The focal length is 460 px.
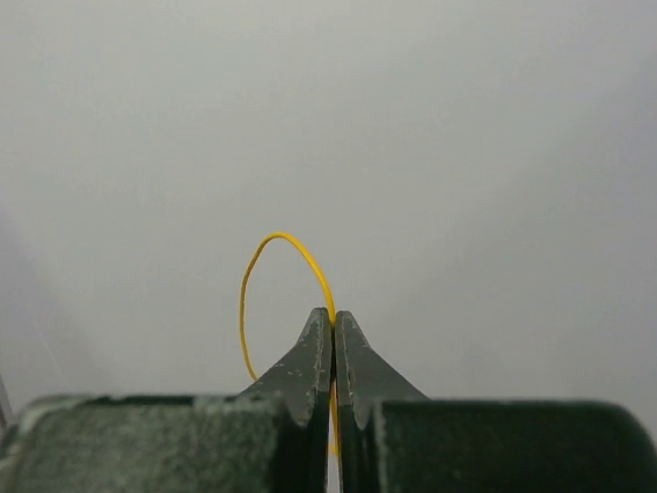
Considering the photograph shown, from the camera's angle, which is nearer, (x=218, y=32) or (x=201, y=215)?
(x=218, y=32)

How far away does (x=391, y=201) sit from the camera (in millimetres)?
328

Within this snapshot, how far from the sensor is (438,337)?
334 mm

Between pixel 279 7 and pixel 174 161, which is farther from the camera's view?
pixel 174 161

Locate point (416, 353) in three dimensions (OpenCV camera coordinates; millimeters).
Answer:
(68, 83, 346)

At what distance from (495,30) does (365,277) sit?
18.7 centimetres

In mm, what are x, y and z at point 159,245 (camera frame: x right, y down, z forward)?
(-169, 0, 456)

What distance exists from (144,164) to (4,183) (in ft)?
0.849

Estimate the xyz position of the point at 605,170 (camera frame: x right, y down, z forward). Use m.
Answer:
(0.161, -0.044, 0.260)

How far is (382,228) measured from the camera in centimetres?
33.6

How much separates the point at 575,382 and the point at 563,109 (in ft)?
0.578

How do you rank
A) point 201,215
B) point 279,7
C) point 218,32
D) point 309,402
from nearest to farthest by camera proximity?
point 309,402 → point 279,7 → point 218,32 → point 201,215

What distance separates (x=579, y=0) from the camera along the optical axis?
0.809ft

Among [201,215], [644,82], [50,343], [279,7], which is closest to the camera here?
[644,82]

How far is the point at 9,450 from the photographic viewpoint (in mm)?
32

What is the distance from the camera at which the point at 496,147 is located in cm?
28.5

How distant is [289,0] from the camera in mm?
329

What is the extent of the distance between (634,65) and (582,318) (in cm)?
15.0

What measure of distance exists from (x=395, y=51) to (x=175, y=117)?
0.686ft

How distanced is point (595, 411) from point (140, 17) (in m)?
0.462

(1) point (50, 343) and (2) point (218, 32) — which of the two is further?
(1) point (50, 343)

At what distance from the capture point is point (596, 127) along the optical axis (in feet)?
0.842

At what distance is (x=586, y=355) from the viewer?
0.945 ft
